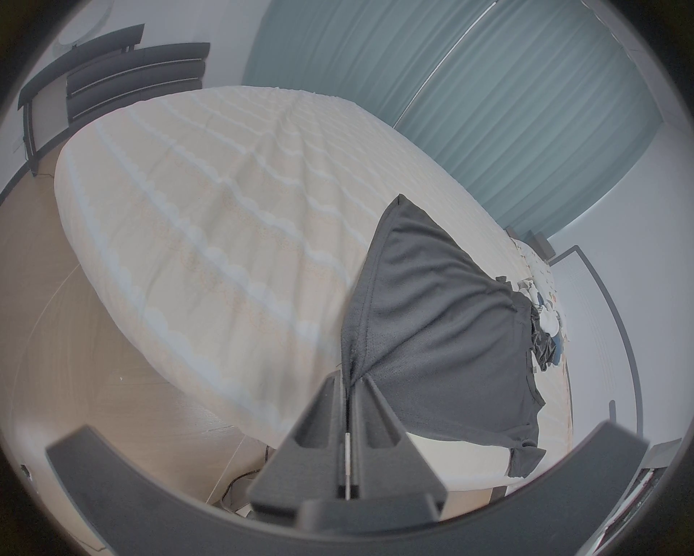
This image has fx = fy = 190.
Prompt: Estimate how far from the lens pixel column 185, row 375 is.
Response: Looks like 10.7 cm.

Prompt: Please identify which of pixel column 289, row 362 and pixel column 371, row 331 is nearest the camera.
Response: It looks like pixel column 289, row 362 is nearer.

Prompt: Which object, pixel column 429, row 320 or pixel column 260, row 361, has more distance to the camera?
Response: That's pixel column 429, row 320.

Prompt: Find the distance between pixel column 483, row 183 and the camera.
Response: Looks like 124.1 cm.

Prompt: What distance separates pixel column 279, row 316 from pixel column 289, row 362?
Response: The distance is about 4.0 cm.

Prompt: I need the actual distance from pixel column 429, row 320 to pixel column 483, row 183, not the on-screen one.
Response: About 168.1 cm.

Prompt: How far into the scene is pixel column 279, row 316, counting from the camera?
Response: Depth: 15.4 cm.

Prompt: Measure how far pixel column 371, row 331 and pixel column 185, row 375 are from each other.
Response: It comes to 16.4 cm.

